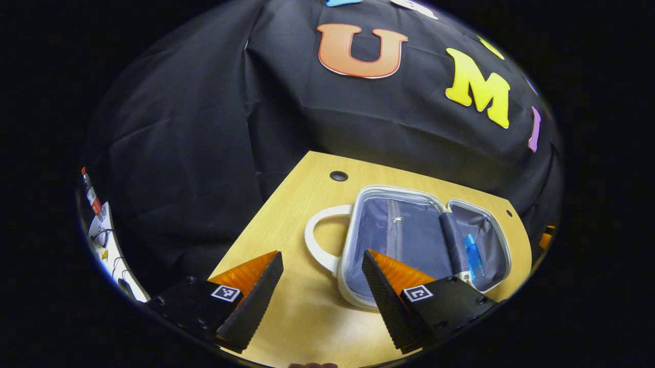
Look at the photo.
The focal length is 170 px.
Q: Estimate how far the small suitcase at (409,240) lies from pixel (386,153) in the physical scene. Report lengths in millimetres.
A: 384
Q: How much deeper does pixel (220,235) sit in the image than the small suitcase at (409,240) (millimetres)?
A: 345
Q: How far away from the viewer does the wooden table at (291,214) sit (millimetres)?
A: 325
Q: How far from the camera would you say pixel (274,237) is (millimetres)?
A: 270
Q: Can you tell if pixel (211,227) is more than 1300 mm away from the camera? (Y/N)
A: N
Q: Camera-to-pixel (386,153) range (millimetres)?
A: 531
Q: Depth reading at pixel (213,252) (millimetres)?
A: 567
